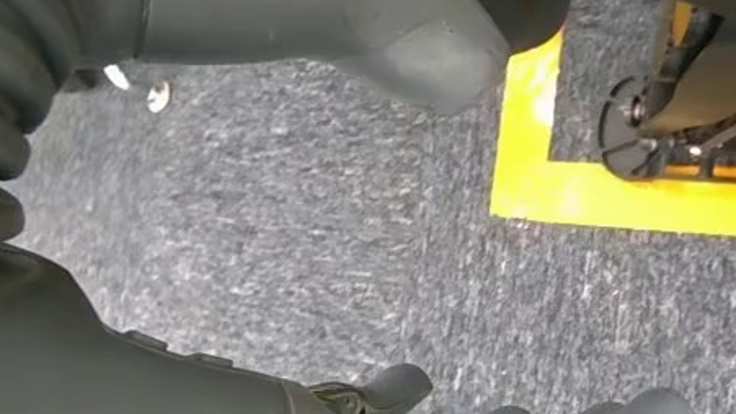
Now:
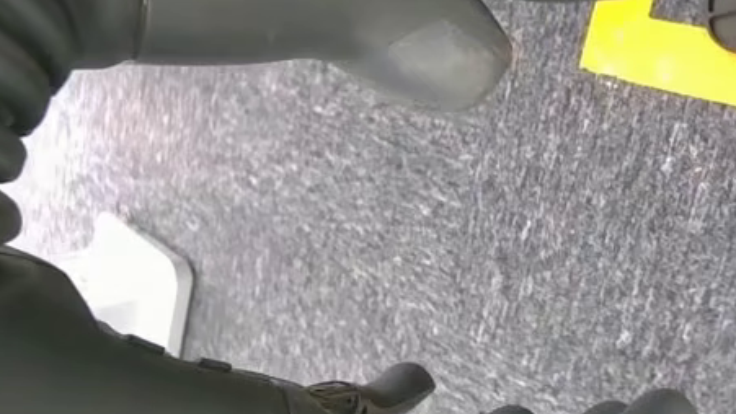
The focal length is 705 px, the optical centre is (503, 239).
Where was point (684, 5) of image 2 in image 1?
[577, 146]
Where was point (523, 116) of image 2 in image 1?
[441, 268]
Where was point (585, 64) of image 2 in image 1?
[494, 210]
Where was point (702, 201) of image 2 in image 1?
[624, 322]
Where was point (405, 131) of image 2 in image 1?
[326, 299]
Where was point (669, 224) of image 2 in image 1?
[597, 349]
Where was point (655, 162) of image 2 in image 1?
[574, 292]
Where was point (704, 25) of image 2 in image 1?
[598, 160]
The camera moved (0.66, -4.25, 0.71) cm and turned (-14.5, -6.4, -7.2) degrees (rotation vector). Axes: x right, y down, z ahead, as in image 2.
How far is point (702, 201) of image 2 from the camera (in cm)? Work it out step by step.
In image 1: (624, 322)
Lens distortion: small
With the camera's turn undone = (624, 322) rotated by (14.5, 6.4, 7.2) degrees = (707, 163)
Disparity in y = 163 − 201 = -38 px
Pixels from centre = 163 − 239 = -76 px
Depth = (focal length × move down − pixels from centre × move ahead) / disparity = (705 × (-4.25) − (-76) × 0.71) / (-38) = (-2996.25 − (-53.96)) / (-38) = -2942.29 / (-38) = 77.4 cm
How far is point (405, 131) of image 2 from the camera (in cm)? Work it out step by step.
In image 1: (326, 299)
Lens distortion: small
With the camera's turn undone = (326, 299) rotated by (14.5, 6.4, 7.2) degrees = (411, 102)
Disparity in y = 102 − 131 = -29 px
Pixels from centre = 102 − 239 = -137 px
Depth = (focal length × move down − pixels from centre × move ahead) / disparity = (705 × (-4.25) − (-137) × 0.71) / (-29) = (-2996.25 − (-97.27)) / (-29) = -2898.98 / (-29) = 100.0 cm
